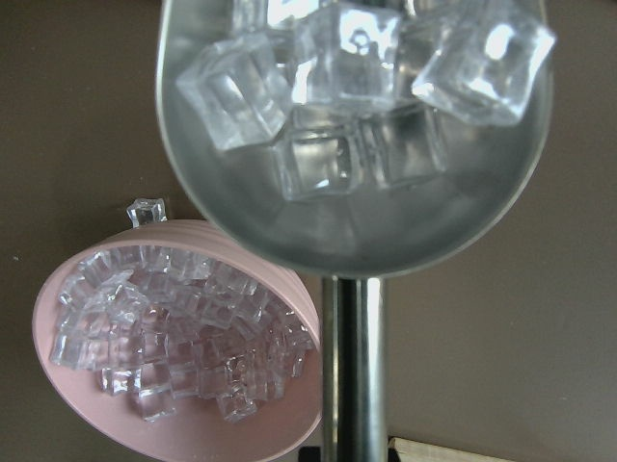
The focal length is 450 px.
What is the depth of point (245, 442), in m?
0.34
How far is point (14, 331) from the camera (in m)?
0.43
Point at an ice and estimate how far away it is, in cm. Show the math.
Position in the image: (478, 81)
Opposite edges: (446, 40), (533, 82)
Span in the image = sqrt((533 - 446)**2 + (82 - 40)**2) = 97 px
Physical span ~ 2.4 cm
Distance from the camera = focal length * physical span / span in the image = 450 * 2.4 / 97 = 11.1 cm
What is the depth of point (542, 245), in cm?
32.5
